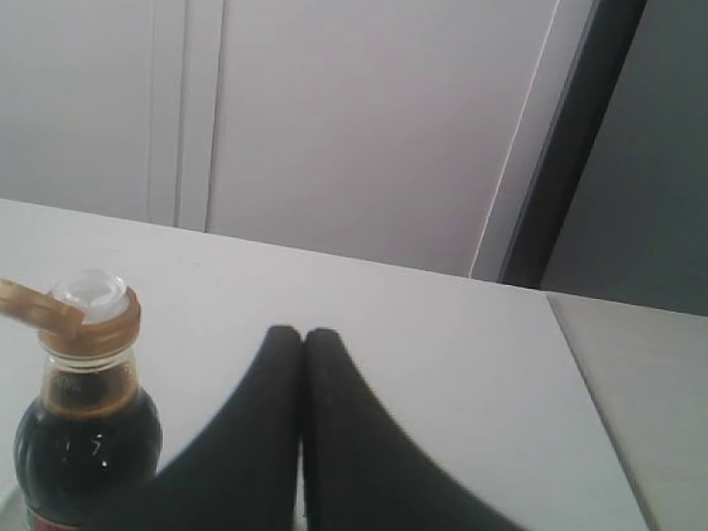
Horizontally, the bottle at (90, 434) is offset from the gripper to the left.
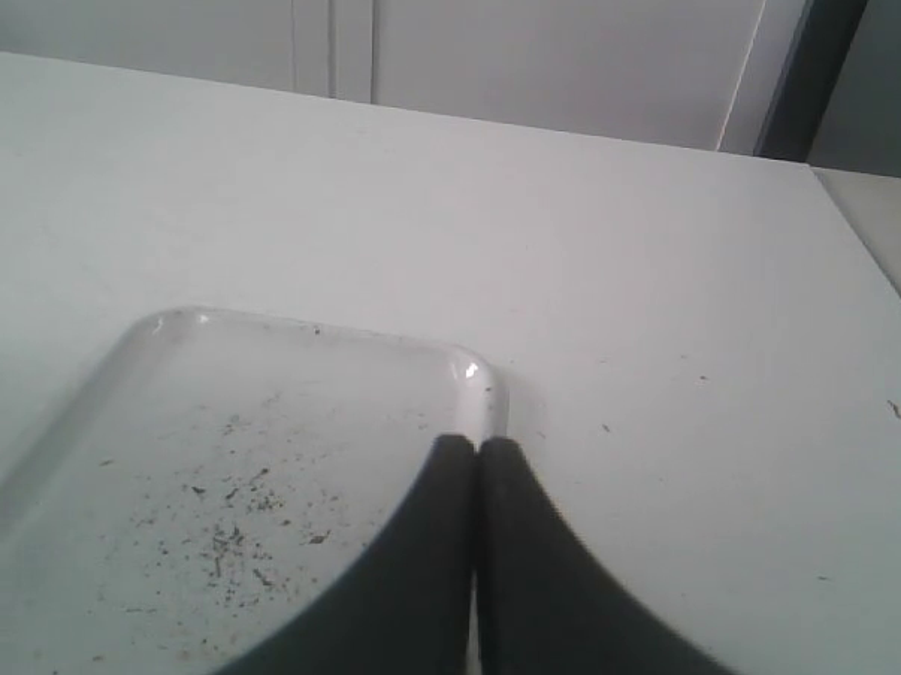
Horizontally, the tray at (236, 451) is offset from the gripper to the left.
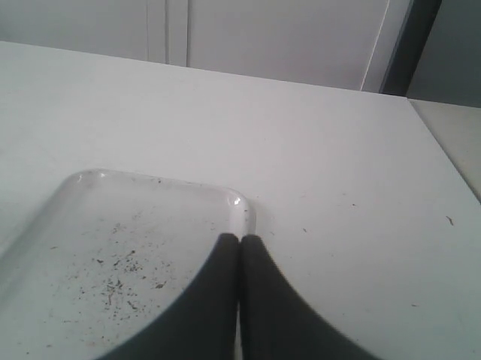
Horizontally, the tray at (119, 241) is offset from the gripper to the left.
